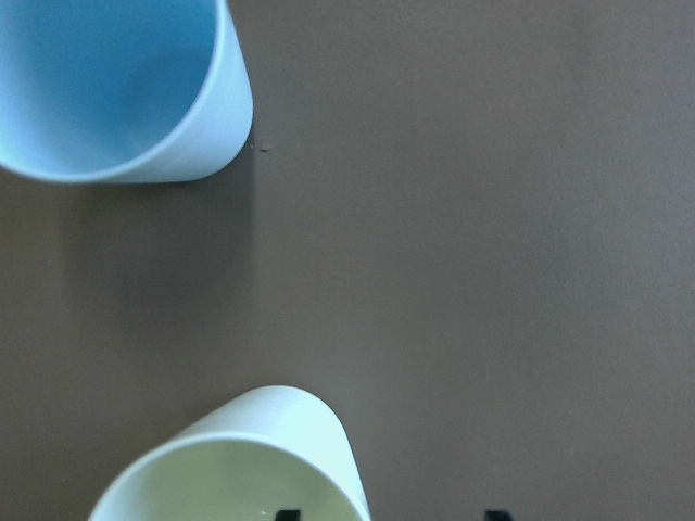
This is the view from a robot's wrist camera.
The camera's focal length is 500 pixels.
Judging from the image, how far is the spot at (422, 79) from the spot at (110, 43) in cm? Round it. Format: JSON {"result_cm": 12}
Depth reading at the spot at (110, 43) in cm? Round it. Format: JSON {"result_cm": 19}
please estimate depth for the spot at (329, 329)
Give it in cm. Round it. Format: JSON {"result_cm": 20}
